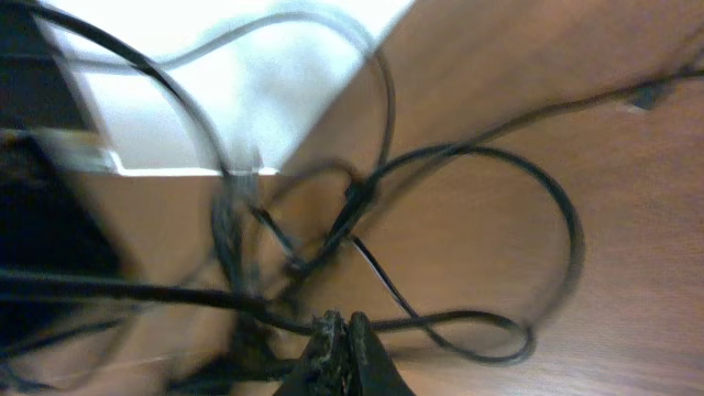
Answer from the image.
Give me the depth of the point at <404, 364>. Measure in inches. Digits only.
17.7
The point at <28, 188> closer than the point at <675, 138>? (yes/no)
Yes.
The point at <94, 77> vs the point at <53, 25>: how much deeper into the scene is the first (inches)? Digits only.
3.5
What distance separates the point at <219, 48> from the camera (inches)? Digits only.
18.5
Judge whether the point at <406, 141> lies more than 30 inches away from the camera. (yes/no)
No.
